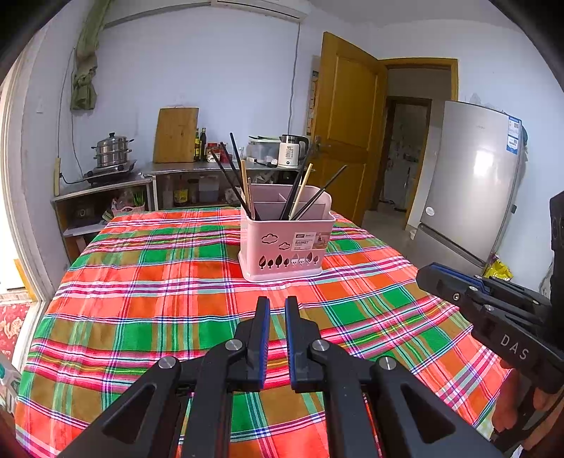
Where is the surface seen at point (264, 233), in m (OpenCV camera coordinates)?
(-0.023, -0.020, 0.320)

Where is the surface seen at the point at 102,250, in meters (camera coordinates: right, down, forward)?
(-0.382, 0.009, 0.353)

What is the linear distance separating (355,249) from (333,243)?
0.177 feet

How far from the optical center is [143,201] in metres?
1.13

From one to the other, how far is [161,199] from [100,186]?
524 mm

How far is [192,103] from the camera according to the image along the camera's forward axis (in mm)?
1314

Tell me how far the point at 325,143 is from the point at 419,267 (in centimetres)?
117.3

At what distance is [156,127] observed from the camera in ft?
4.19

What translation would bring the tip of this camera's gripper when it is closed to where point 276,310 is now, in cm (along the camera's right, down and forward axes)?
(-0.4, 5.7, 17.3)

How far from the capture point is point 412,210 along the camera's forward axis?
2714 mm

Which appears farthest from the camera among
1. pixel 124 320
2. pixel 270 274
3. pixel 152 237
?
pixel 152 237

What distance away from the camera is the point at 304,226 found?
0.33m

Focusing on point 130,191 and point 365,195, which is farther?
point 365,195

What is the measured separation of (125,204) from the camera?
106.9cm

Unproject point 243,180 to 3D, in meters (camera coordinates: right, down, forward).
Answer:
(-0.051, -0.093, 0.294)

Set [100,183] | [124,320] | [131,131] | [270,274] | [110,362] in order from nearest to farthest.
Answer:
1. [110,362]
2. [124,320]
3. [270,274]
4. [100,183]
5. [131,131]

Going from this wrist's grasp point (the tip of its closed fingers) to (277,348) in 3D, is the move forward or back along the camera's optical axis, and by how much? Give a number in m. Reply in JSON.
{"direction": "forward", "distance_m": 0.115}

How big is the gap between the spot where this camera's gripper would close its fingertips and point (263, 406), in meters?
0.14

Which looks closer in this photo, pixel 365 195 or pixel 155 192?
pixel 155 192

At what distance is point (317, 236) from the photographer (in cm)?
35.3

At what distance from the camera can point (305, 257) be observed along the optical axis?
1.217 feet

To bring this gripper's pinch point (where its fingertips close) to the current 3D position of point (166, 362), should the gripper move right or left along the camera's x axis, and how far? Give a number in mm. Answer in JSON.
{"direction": "left", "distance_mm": 42}

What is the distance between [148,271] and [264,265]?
0.21 meters

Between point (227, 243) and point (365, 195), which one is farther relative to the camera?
point (365, 195)

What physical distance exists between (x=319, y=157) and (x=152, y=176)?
124.2 cm

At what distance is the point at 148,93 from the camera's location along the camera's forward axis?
1.10 meters

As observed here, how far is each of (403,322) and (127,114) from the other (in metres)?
1.94
